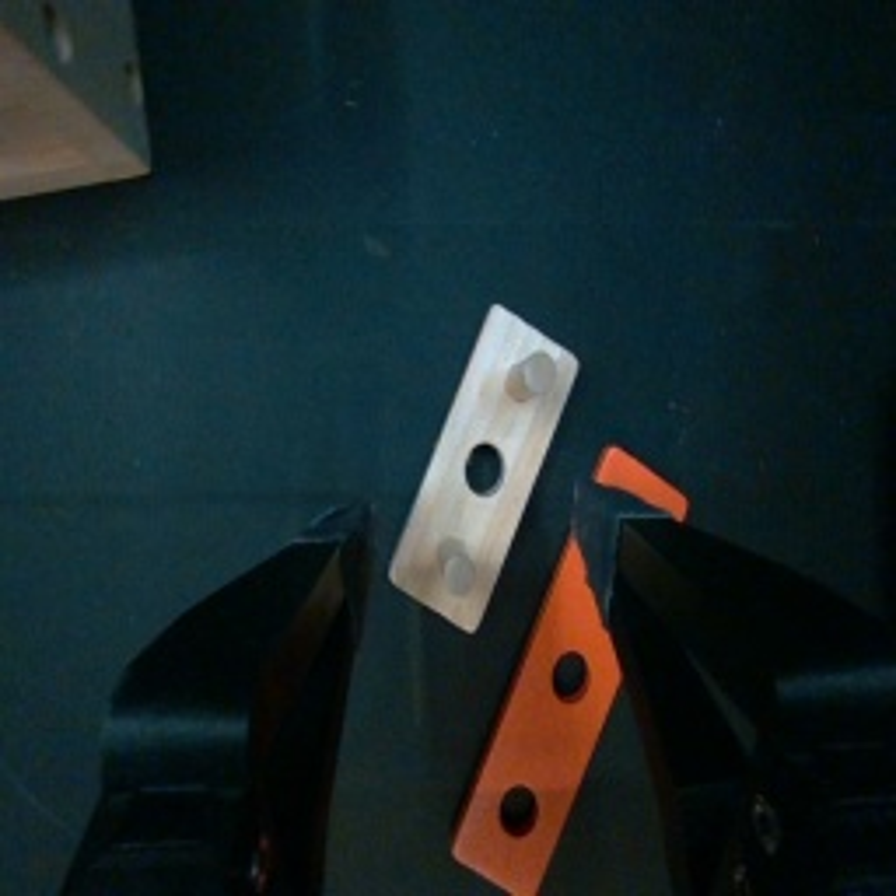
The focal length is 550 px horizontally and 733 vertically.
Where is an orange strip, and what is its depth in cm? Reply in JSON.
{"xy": [544, 743], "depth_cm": 18.5}
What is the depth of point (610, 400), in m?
0.187
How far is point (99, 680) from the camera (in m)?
0.182
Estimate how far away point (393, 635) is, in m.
0.185
